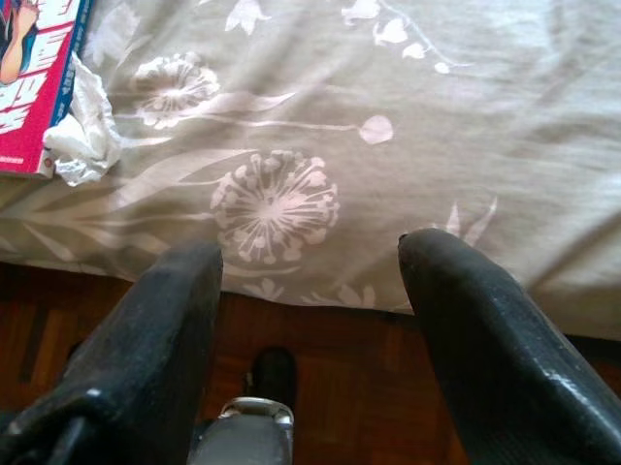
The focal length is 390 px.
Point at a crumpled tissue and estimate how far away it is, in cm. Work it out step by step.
Location: (85, 136)
Edges: (51, 127), (111, 109)
Size in pixels = sqrt((111 - 51)**2 + (127 - 109)**2) = 63 px
Real size ~ 4.1 cm
Depth = focal length * real size / size in pixels = 390 * 4.1 / 63 = 25.4 cm
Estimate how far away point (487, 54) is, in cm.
26.5
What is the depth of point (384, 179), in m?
0.265
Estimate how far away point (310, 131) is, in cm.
27.2
